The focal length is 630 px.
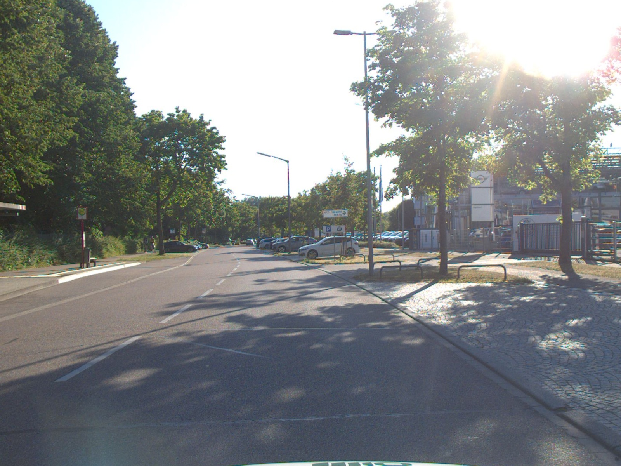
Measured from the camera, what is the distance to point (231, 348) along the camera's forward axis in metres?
8.58

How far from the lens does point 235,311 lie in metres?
12.9

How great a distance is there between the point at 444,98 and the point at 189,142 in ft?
156

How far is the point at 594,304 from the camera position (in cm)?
1194

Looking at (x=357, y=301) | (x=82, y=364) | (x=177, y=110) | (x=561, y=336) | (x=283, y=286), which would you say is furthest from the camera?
(x=177, y=110)

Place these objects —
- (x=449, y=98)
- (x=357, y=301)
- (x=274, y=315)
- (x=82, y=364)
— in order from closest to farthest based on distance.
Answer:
1. (x=82, y=364)
2. (x=274, y=315)
3. (x=357, y=301)
4. (x=449, y=98)

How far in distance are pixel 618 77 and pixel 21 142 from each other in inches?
917

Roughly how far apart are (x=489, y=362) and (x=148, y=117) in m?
57.8

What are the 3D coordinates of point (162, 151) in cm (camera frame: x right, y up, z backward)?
(-1295, 681, -5532)

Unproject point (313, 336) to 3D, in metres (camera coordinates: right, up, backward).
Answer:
(0.04, -1.51, -9.56)

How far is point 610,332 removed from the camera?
883cm

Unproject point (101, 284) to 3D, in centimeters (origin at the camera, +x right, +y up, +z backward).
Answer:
(-752, -178, -2285)

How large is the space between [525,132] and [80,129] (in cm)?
2588

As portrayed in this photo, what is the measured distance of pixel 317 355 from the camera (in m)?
8.08

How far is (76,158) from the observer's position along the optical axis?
129ft

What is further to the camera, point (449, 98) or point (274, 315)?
point (449, 98)

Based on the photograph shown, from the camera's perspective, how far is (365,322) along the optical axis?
1120cm

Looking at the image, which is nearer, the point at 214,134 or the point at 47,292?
the point at 47,292

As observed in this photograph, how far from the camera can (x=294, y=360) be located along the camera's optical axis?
7797 millimetres

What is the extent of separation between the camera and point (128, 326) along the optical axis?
11.1 m

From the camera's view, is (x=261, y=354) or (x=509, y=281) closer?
(x=261, y=354)

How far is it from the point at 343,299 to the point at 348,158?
25.3 metres

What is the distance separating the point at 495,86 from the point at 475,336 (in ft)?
38.7
